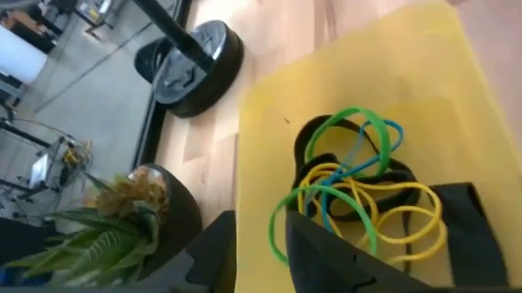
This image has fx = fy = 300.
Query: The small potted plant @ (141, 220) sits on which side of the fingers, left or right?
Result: Left, as far as I can tell.
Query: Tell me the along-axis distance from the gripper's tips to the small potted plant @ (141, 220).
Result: Roughly 9.1 cm ahead of the tips.
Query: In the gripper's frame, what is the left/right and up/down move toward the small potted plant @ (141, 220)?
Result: The gripper should go 7.6 cm to the left and 5.0 cm down.
